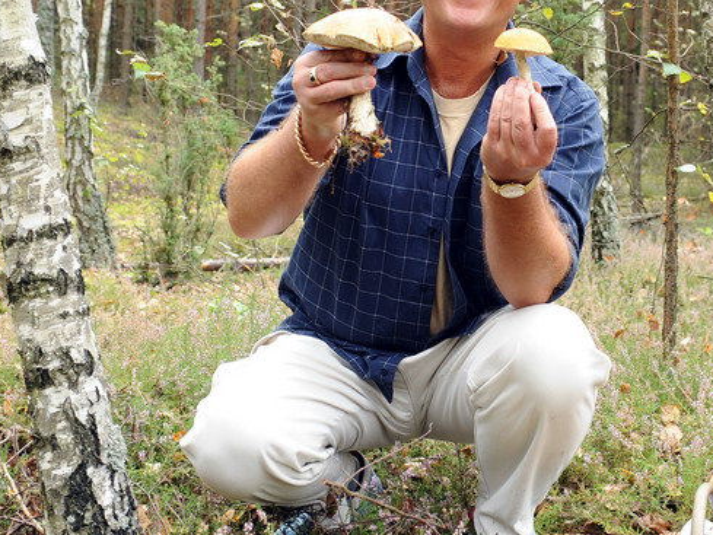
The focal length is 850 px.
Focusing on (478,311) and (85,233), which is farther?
(85,233)

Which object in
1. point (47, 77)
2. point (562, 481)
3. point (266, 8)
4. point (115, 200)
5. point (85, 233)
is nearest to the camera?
point (47, 77)

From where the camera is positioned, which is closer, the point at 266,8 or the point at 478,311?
the point at 478,311

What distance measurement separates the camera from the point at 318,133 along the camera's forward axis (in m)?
2.26

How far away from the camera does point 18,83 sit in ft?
6.76

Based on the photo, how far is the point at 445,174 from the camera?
100 inches

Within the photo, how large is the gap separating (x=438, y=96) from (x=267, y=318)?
207 cm

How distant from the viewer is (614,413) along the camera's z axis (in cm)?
336

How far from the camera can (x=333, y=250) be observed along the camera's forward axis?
2.70 meters

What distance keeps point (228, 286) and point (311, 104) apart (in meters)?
3.50

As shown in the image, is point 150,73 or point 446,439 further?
point 150,73

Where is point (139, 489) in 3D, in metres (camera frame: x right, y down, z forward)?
(-0.71, 0.73, 2.95)

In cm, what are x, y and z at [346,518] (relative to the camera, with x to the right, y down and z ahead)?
(-2, 79, 276)

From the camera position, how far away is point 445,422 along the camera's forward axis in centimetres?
274

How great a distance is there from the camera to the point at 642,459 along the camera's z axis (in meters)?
3.01

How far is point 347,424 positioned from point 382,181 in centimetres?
78

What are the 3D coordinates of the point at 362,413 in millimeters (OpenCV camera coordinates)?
(25, 463, 2756)

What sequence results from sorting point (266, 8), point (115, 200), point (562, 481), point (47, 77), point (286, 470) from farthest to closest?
point (115, 200) > point (266, 8) > point (562, 481) > point (286, 470) > point (47, 77)

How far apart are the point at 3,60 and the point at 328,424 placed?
1.34 meters

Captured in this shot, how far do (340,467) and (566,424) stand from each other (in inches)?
30.1

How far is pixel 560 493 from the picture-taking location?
9.88 ft

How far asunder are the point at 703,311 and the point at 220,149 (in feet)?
14.2

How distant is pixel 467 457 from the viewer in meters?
3.14
